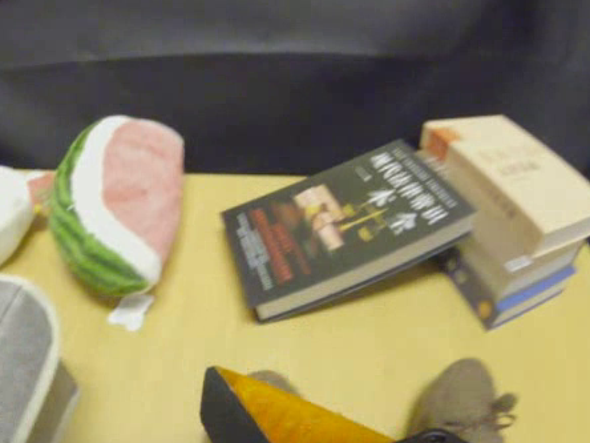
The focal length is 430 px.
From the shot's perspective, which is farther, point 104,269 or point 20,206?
point 20,206

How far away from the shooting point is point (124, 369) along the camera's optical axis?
0.38 m

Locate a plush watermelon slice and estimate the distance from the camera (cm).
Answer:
(114, 205), 41.4 cm

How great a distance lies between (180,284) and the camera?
19.11 inches

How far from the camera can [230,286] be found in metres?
0.49

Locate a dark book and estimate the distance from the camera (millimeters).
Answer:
(344, 225), 483 millimeters

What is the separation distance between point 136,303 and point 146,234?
98 millimetres

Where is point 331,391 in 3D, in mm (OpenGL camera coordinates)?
(51, -185, -388)

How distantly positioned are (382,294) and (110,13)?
2.070 feet

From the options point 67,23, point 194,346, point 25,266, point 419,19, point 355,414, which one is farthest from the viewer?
point 419,19

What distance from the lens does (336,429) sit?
0.12 m

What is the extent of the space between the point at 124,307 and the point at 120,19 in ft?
1.73

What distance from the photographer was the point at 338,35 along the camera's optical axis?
65.6 cm

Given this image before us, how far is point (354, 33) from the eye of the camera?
65.7cm

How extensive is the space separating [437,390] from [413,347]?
82 mm

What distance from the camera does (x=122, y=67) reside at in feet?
2.12

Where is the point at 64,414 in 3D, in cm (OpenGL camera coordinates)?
(-18.6, -21.1, -31.4)

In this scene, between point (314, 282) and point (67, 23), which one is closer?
point (314, 282)

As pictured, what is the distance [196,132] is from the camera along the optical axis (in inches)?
29.20
